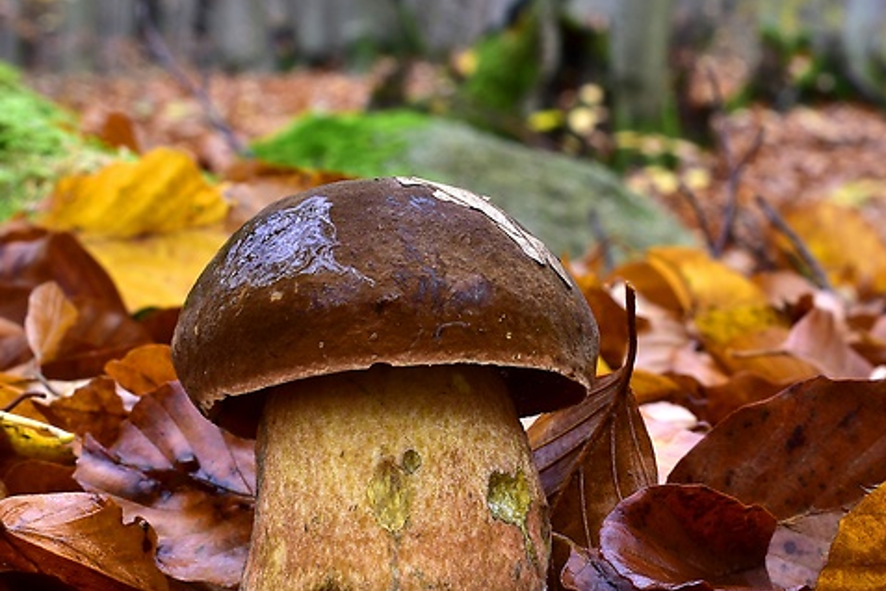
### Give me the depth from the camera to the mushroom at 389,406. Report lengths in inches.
~14.1 inches.

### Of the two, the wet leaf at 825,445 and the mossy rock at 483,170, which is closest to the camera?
The wet leaf.

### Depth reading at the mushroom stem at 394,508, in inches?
~14.0 inches.

